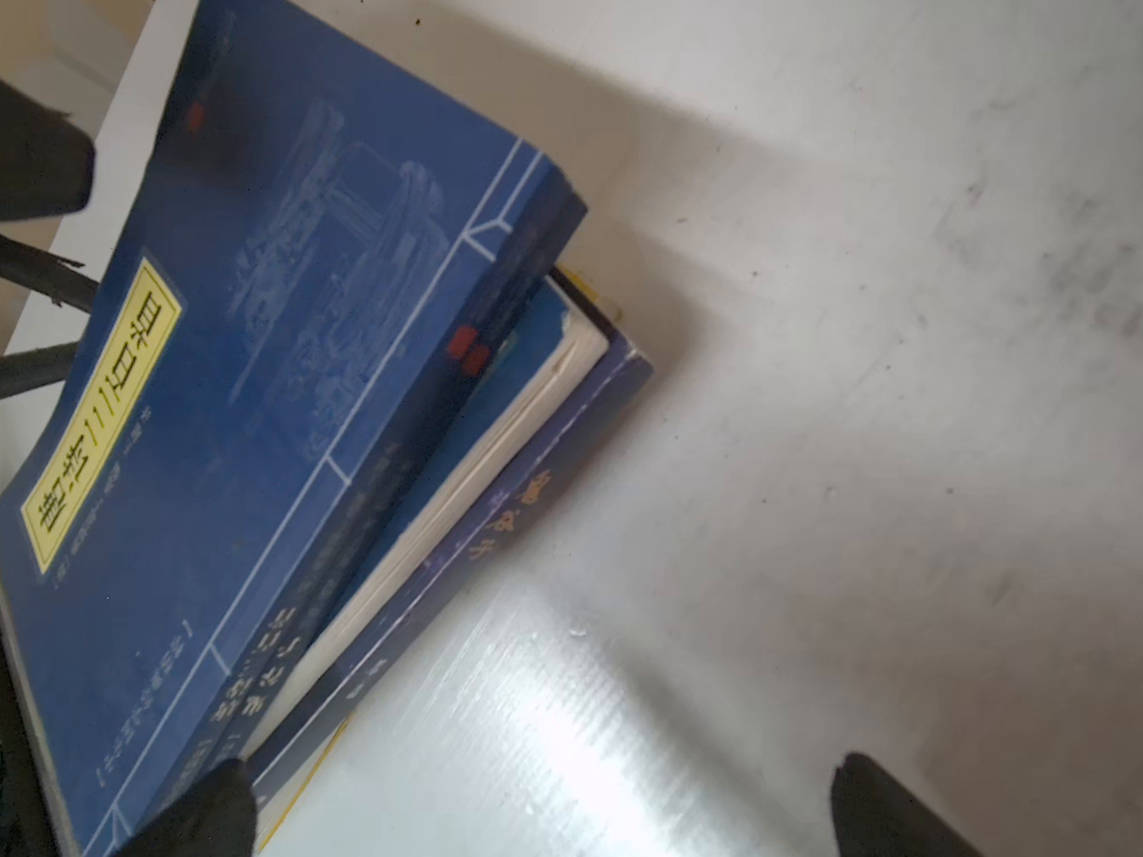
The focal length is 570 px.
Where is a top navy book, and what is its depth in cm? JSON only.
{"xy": [350, 227], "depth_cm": 13.2}
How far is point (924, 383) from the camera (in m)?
0.118
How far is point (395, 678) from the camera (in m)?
0.175
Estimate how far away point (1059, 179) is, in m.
0.112
